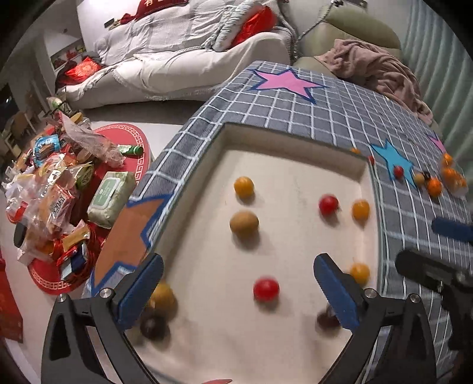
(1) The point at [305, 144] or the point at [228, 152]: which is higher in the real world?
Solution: point at [305, 144]
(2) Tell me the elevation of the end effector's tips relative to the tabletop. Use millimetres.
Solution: 42
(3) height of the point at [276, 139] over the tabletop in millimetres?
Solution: 19
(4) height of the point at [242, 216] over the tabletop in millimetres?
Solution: 24
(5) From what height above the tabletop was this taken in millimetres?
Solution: 172
